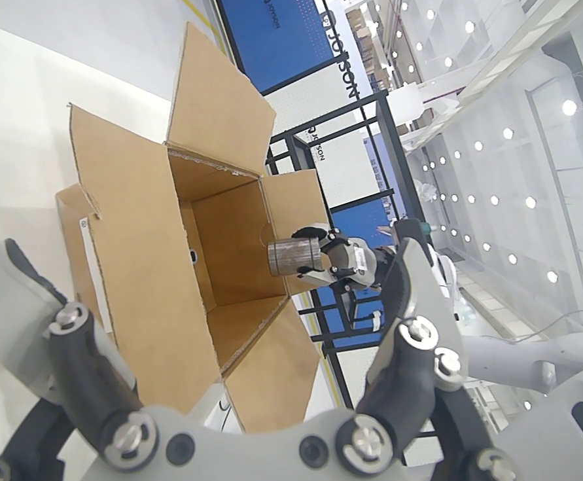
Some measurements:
### So how far away from us is the brown corrugated cardboard box at (135, 219) in this picture? It may not be in the frame, in which case answer None.
8.4 in

### The spot at pixel (207, 74) and the spot at pixel (497, 315): which is further from the camera?
The spot at pixel (497, 315)

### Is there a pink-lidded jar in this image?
No

### Along the viewing direction, how far away is the spot at pixel (116, 139)?
8.4 in

